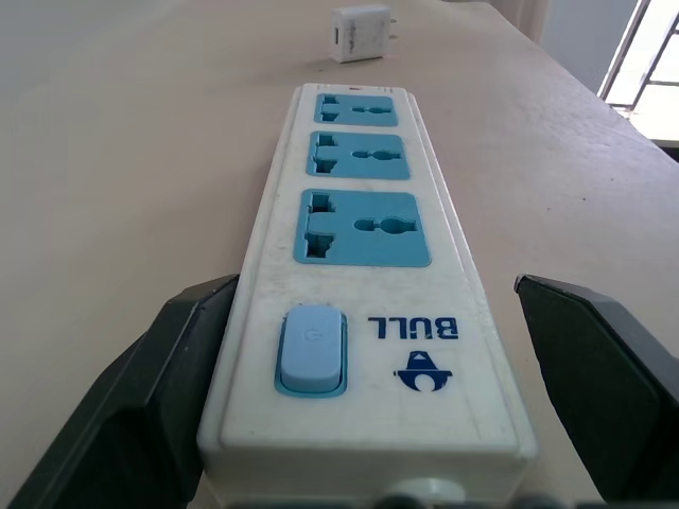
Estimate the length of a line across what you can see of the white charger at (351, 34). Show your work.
Actual span: about 4.5 cm
Opposite edges: (331, 34), (388, 34)
Apparent span = 388 - 331 = 57 px
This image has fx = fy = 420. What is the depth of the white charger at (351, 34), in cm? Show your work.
Depth = focal length * actual span / apparent span = 420 * 4.5 / 57 = 33.2 cm
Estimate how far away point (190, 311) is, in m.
0.075
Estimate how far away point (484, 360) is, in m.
0.076
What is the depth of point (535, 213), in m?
0.177
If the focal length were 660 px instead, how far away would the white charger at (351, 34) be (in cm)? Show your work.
Depth = focal length * actual span / apparent span = 660 * 4.5 / 57 = 52.1 cm
